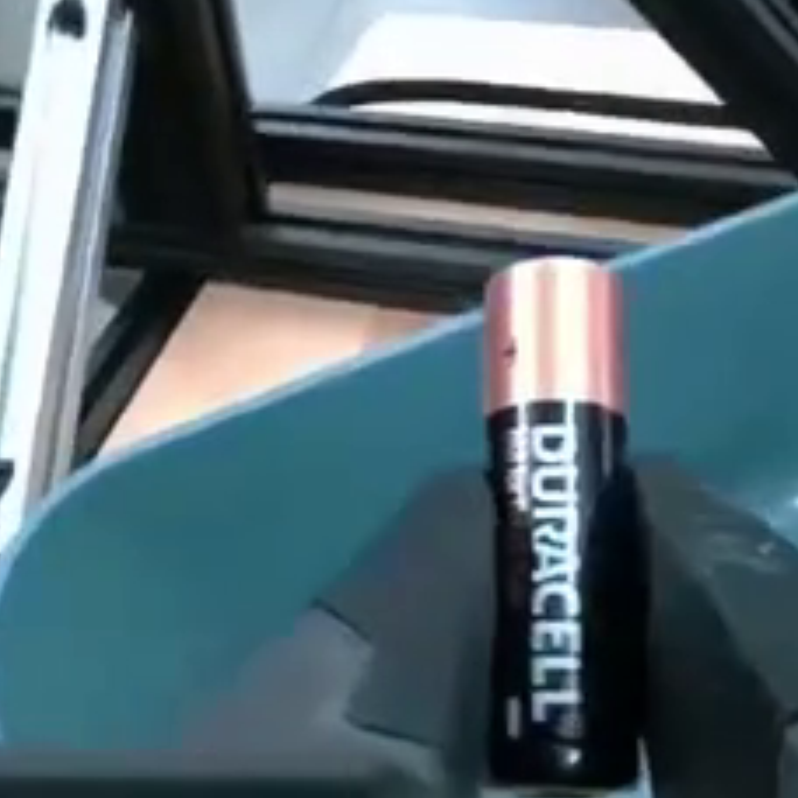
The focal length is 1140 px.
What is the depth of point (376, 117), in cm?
37.1
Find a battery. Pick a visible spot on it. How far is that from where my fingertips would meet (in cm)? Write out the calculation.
Where the fingertips would meet: pixel (533, 514), depth ≈ 10.9 cm
Battery: pixel (551, 544), depth ≈ 9.1 cm
Ahead = object depth − fingertip depth = 9.1 − 10.9 = -1.8 cm
Right of the fingertips ≈ 0.0 cm
Down from the fingertips ≈ -0.1 cm
Total distance = √(ahead² + right² + down²) = √((-1.8)² + 0.0² + (-0.1)²) = 1.8 cm
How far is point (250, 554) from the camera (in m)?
0.206
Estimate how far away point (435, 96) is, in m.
0.394
